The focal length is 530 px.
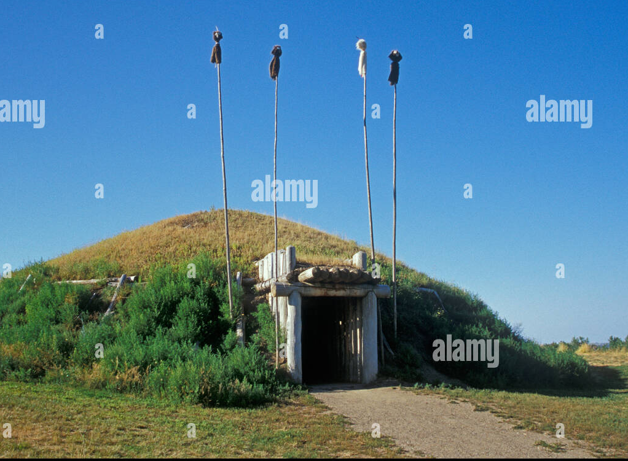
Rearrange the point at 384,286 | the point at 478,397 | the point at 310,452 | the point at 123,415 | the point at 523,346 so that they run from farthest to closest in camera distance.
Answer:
1. the point at 523,346
2. the point at 384,286
3. the point at 478,397
4. the point at 123,415
5. the point at 310,452

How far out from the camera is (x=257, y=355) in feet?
45.8

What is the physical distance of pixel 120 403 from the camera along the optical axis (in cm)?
1103

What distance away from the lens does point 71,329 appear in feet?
53.1

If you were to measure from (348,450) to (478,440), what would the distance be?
2440 millimetres

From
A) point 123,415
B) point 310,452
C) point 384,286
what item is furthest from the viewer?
point 384,286

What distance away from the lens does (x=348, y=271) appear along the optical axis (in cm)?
1487

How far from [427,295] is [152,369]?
1191cm

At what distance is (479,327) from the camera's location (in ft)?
64.1

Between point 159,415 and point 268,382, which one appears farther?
point 268,382

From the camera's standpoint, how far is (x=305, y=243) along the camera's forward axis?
2464 cm

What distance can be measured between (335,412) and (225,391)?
2471 millimetres

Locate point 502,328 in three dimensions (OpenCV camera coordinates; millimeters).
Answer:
(7424, 3875, 21481)

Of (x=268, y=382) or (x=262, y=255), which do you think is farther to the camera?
(x=262, y=255)

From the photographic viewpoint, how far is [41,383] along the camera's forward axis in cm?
1299

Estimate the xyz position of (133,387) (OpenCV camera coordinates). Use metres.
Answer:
(-4.29, 3.73, 12.48)

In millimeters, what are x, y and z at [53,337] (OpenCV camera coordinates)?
(-7579, 3129, 15098)

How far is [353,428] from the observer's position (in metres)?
9.92

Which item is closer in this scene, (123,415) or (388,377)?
(123,415)

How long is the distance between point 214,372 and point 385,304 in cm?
760

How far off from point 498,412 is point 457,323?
8.66m

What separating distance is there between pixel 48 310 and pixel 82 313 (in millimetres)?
1131

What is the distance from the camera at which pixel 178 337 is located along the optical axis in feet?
49.1
